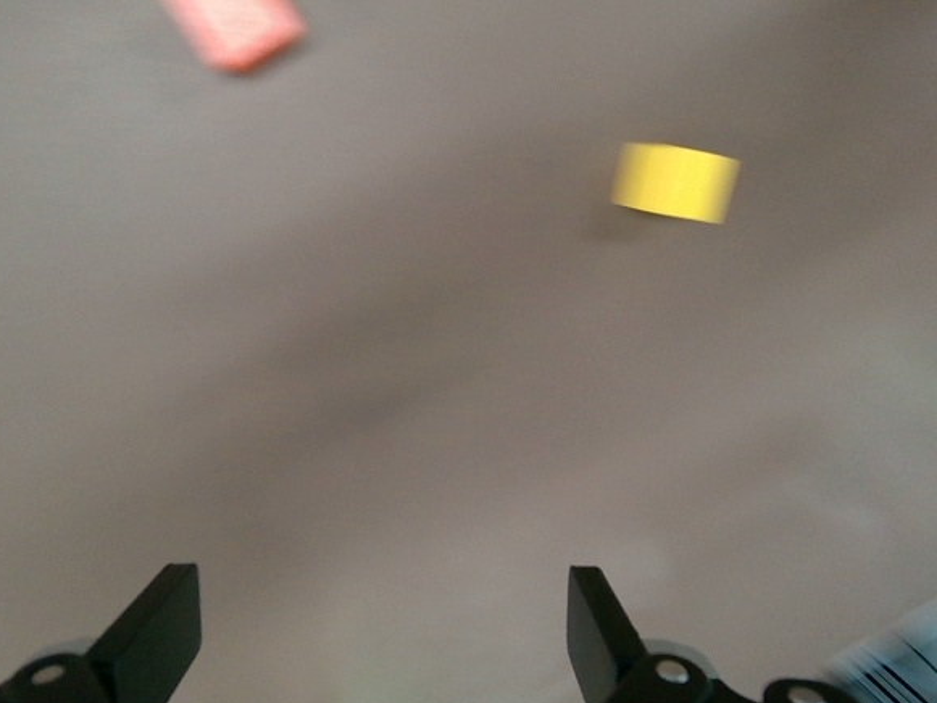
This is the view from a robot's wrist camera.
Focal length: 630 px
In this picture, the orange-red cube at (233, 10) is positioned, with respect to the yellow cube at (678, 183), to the left.
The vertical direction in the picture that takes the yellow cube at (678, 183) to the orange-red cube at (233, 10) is up.
